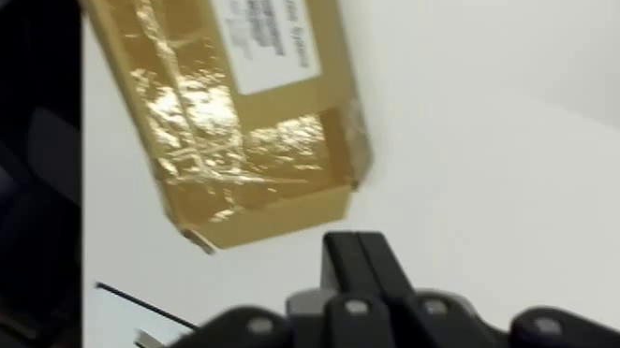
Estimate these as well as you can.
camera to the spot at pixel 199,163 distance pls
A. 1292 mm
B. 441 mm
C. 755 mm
B
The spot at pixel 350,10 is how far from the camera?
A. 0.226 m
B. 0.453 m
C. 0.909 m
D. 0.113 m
B
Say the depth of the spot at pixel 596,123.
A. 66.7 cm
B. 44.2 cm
B
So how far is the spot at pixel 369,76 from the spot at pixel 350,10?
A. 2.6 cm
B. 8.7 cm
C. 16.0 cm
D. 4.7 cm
D
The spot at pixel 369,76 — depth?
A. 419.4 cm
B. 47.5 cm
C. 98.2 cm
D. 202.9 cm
B
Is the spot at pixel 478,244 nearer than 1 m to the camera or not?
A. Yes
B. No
A
